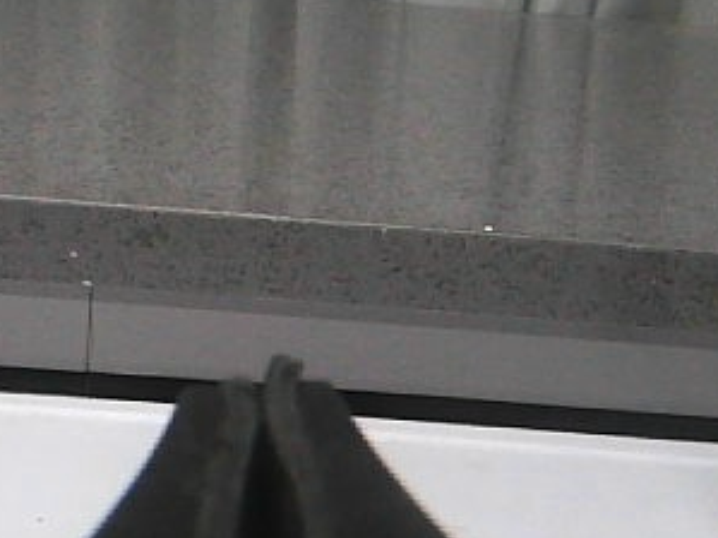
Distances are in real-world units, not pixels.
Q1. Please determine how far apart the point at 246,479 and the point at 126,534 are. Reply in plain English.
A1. Going straight from the point at 246,479 to the point at 126,534 covers 0.015 metres.

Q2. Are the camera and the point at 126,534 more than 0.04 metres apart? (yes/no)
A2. Yes.

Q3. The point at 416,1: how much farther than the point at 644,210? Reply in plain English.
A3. From the camera, the point at 416,1 is more distant than the point at 644,210 by 0.537 metres.

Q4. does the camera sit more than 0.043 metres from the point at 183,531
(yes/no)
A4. Yes.

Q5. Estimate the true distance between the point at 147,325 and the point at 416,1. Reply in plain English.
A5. In the real scene, the point at 147,325 and the point at 416,1 are separated by 0.662 metres, point to point.

